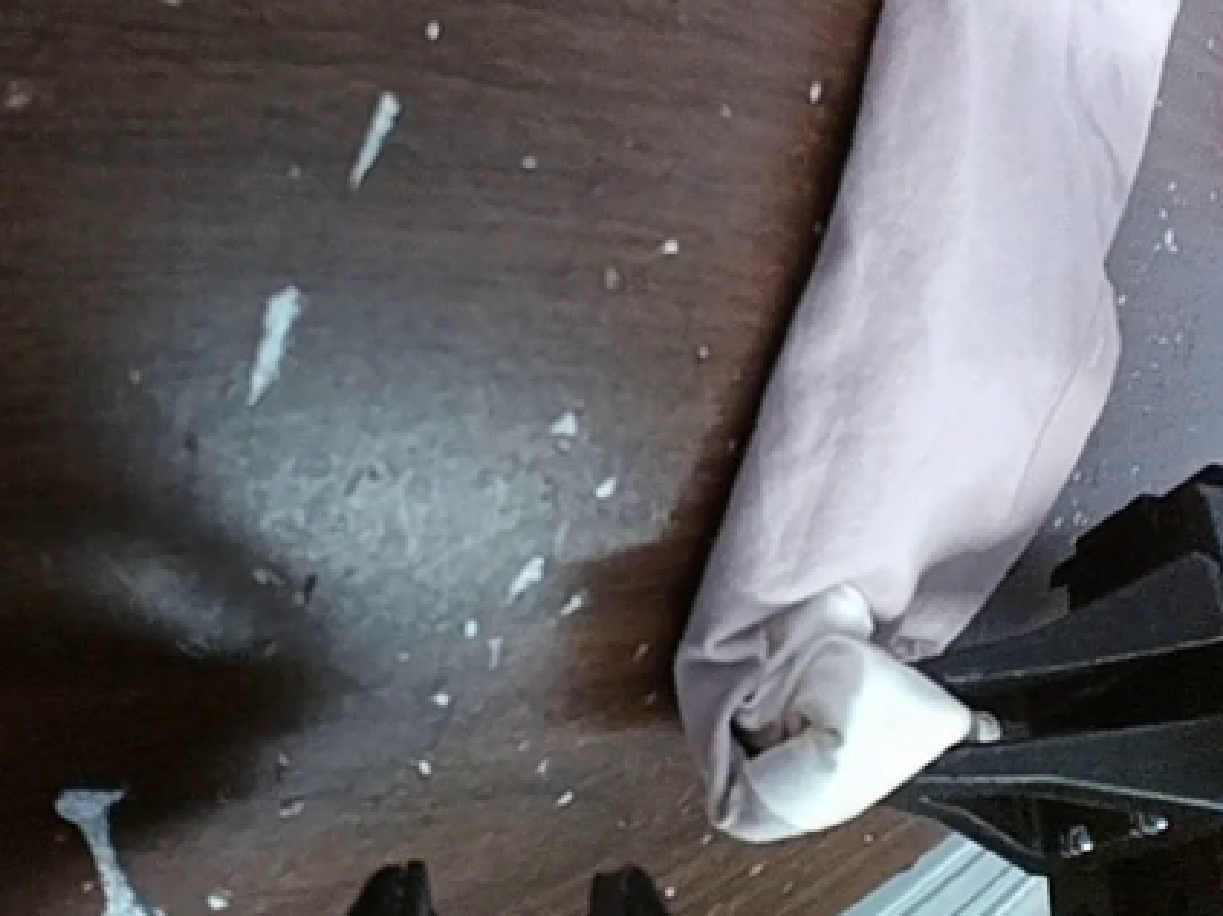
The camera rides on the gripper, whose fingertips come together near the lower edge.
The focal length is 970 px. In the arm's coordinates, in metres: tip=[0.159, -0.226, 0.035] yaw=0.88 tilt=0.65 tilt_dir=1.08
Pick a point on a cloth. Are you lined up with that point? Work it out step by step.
Cloth: at (938, 388)
Where the gripper would land, going straight down: (379, 768)
Gap right in the image ≈ 0.094 m
Gap up in the image ≈ 0.037 m
Image right, in the arm's axes = (cos(yaw), sin(yaw)) = (cos(0.88), sin(0.88)) = (0.637, 0.771)
Image up, in the arm's axes = (-sin(yaw), cos(yaw)) = (-0.771, 0.637)
Move = gap right × image right + gap up × image up = 0.094 × (0.637, 0.771) + 0.037 × (-0.771, 0.637) = (0.031, 0.096) m
New position = tip + move = (0.159, -0.226) + (0.031, 0.096) = (0.190, -0.130) m
Length of the move = √(0.031² + 0.096²) = 0.101 m
Lined up (within 0.02 m)? 0.101 ≥ 0.02, so no
